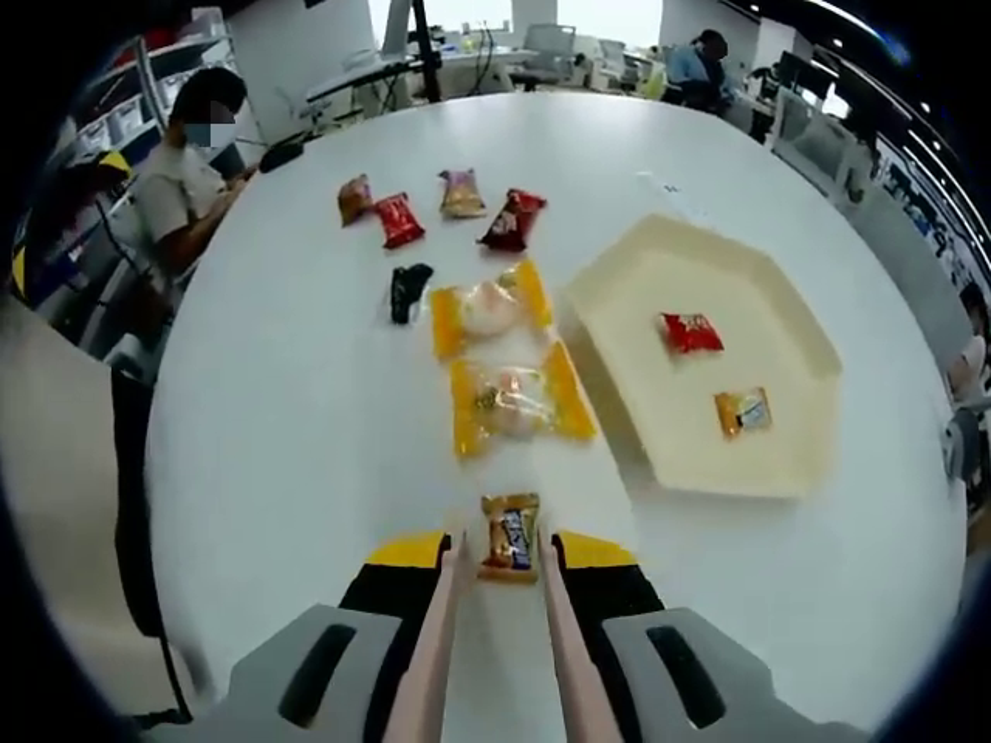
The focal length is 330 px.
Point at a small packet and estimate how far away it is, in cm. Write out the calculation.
Pixel: (511, 401)
Opposite edges: (453, 408), (578, 390)
Size in the image = √((578 − 453)² + (408 − 390)²) = 126 px
Physical size ≈ 6.3 cm
Distance from the camera = focal length × physical size / size in the image = 330 × 6.3 / 126 = 16.5 cm
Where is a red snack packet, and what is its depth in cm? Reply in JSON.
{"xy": [689, 333], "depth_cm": 17.0}
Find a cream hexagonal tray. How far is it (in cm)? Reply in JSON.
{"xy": [669, 267], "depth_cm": 21.2}
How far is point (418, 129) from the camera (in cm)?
38.9
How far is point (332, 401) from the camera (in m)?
0.178
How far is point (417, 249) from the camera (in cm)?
23.6
